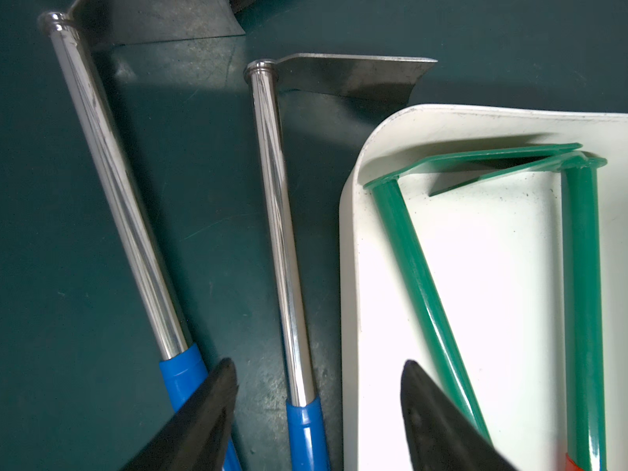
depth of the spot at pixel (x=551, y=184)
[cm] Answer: 23.6 centimeters.
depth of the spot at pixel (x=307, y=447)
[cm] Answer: 18.8 centimeters.
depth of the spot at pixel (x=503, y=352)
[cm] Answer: 22.3 centimeters.
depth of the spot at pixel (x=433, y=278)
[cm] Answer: 22.0 centimeters.
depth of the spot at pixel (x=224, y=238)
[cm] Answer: 21.3 centimeters.
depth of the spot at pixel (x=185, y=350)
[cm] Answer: 18.8 centimeters.
